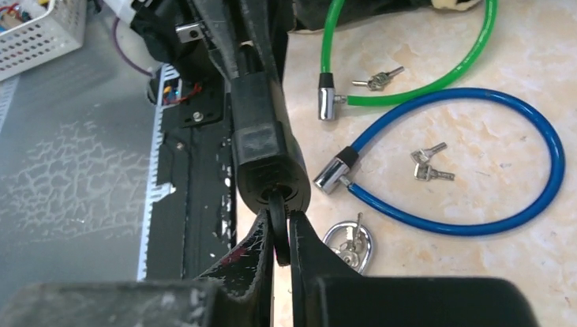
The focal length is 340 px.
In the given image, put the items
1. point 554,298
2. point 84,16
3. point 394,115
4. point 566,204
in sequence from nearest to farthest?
point 554,298 → point 566,204 → point 394,115 → point 84,16

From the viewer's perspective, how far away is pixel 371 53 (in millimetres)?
468

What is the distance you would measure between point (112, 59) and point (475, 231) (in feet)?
2.117

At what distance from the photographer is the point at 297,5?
487 mm

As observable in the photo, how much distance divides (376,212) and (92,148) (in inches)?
17.81

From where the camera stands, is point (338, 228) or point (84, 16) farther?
point (84, 16)

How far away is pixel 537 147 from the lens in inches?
13.81

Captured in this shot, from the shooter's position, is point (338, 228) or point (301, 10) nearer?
point (338, 228)

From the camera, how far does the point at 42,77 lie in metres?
0.677

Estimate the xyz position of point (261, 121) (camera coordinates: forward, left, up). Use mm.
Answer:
(137, 11, 17)

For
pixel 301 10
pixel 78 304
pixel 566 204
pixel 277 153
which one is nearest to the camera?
pixel 78 304

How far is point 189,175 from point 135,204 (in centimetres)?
8.8

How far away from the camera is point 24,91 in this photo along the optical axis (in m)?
0.674

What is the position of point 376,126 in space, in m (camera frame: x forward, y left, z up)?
(0.403, -0.105, 0.043)

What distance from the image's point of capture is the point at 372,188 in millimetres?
388

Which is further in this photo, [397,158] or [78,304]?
[397,158]

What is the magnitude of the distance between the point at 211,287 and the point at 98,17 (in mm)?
836

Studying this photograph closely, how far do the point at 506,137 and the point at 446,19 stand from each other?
188mm

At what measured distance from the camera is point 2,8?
74.9cm

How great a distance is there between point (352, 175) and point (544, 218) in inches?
7.70

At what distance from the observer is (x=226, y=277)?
0.252 feet

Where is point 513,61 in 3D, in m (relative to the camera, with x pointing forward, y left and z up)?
(0.399, -0.269, 0.122)

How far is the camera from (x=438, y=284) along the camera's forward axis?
0.034 m
